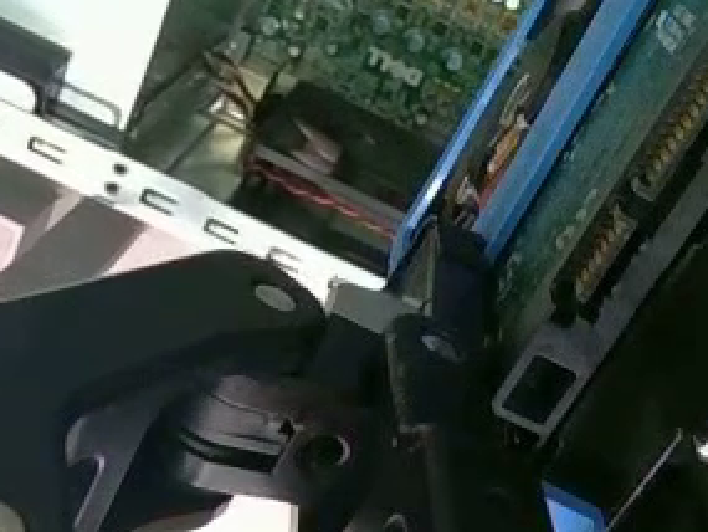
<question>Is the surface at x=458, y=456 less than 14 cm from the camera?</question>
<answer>Yes.</answer>
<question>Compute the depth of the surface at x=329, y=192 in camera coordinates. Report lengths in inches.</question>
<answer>Around 13.3 in.</answer>
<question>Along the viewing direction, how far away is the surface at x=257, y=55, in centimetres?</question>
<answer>Around 46.9 cm.</answer>
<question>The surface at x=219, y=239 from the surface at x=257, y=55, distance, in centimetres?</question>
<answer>Around 15.9 cm.</answer>
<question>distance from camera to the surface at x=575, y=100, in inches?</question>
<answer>Around 5.7 in.</answer>
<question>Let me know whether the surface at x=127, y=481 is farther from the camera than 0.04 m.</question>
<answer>Yes.</answer>
